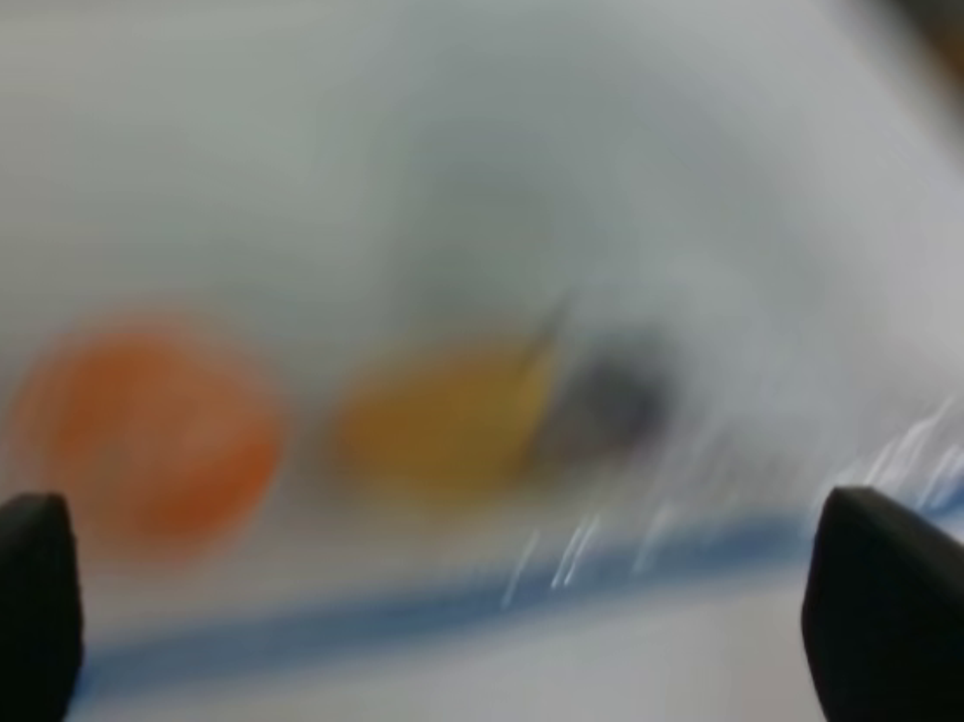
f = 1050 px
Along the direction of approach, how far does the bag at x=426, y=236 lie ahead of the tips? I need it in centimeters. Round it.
29 cm
